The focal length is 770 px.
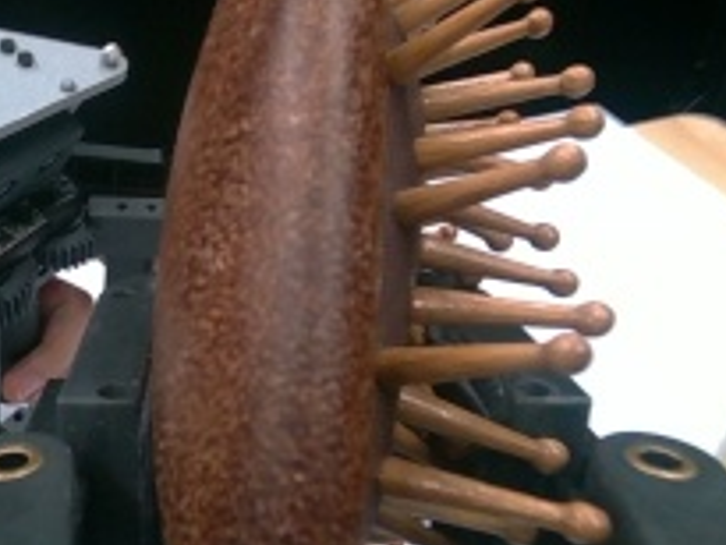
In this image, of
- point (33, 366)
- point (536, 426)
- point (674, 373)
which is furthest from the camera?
point (674, 373)

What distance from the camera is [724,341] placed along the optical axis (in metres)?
0.437

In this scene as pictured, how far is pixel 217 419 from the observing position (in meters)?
0.060

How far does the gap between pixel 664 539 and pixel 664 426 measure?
347 mm

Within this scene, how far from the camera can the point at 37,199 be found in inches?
9.17

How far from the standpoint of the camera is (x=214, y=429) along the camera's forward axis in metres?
0.059

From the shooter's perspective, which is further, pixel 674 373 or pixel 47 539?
pixel 674 373

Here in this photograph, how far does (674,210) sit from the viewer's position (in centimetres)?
53.1

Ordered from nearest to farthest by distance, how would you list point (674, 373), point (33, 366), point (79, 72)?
1. point (79, 72)
2. point (33, 366)
3. point (674, 373)

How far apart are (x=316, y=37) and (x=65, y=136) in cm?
18.0

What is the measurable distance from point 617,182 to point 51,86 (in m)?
0.431

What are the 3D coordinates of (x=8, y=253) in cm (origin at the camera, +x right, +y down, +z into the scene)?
(-10.9, -0.6, 22.3)

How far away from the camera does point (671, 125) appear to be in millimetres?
658

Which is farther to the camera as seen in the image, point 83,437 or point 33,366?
point 33,366

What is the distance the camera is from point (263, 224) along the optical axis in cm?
6.1

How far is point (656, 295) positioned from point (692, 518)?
1.374 ft

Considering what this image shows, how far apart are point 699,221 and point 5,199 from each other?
43.6 centimetres

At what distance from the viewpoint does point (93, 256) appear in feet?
0.814

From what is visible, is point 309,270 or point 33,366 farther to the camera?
point 33,366

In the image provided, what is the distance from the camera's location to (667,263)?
489 millimetres

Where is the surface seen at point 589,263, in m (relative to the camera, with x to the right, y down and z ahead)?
(0.130, -0.005, 0.484)

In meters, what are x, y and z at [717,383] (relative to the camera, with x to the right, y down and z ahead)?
(0.170, 0.055, 0.413)

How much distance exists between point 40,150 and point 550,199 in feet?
1.261
